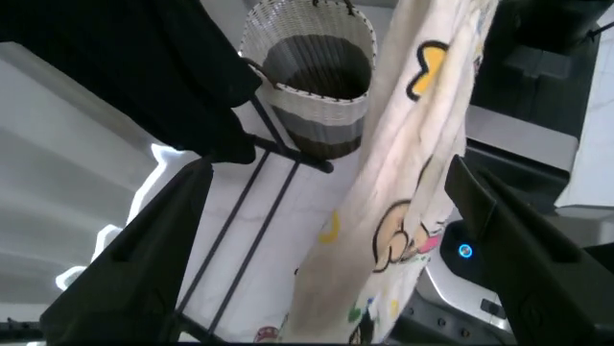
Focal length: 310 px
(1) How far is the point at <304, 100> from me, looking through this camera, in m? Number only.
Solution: 0.821
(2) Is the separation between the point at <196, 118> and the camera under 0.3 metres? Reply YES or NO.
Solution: NO
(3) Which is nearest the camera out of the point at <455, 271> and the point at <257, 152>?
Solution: point at <455, 271>
